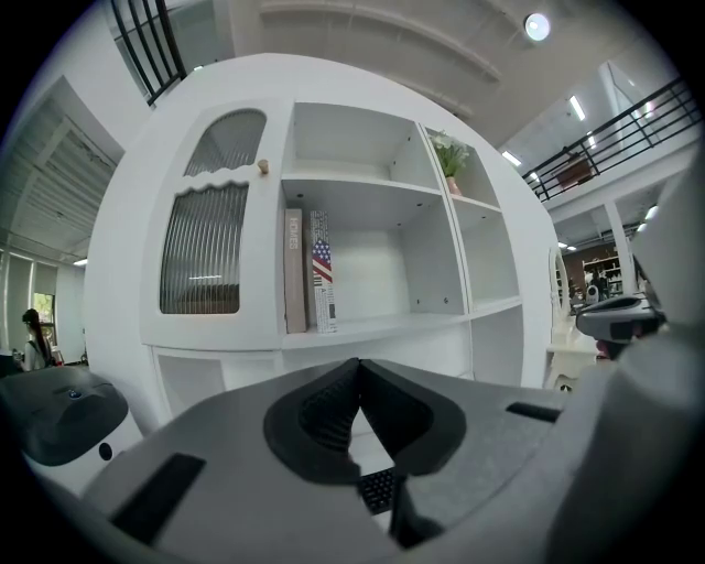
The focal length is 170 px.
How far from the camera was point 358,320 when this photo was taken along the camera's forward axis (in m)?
0.48

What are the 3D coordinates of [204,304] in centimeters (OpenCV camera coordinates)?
(-25.2, 4.1, 22.1)

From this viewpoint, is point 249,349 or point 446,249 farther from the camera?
point 446,249

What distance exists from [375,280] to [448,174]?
0.45 metres

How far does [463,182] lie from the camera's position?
56.3cm

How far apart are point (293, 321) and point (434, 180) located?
493 mm

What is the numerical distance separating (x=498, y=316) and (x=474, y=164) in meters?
0.59

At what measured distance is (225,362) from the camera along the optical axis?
1.337 feet

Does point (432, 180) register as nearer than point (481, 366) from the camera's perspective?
Yes

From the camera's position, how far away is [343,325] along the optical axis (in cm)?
38.6

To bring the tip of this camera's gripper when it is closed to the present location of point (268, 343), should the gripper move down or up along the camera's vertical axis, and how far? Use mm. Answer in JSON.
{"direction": "down", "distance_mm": 44}

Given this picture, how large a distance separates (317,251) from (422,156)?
0.43 meters

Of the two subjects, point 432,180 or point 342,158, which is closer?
point 432,180

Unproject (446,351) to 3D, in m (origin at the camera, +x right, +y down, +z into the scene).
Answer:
(0.352, 0.276, 0.560)

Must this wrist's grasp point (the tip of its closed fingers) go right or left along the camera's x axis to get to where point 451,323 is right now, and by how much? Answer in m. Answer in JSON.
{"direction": "right", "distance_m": 0.198}

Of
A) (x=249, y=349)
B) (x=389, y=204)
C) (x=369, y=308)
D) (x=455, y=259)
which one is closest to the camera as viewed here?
(x=249, y=349)

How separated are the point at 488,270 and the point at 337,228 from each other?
1.849 feet

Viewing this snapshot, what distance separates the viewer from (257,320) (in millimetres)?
230

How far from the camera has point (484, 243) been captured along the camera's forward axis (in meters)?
0.52

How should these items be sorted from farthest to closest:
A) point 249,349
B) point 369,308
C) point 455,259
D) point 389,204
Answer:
point 369,308 → point 389,204 → point 455,259 → point 249,349

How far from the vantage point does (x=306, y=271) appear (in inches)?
13.63

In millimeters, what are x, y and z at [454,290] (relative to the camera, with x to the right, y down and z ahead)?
(238, 25, 362)

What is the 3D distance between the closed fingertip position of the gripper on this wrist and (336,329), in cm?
20.3

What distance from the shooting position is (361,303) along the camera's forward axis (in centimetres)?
52.2

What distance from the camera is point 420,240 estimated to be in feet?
1.58

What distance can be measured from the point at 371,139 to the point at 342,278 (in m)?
0.50

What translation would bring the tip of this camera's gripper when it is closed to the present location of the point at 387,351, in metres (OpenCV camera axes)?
(0.096, 0.179, 0.394)
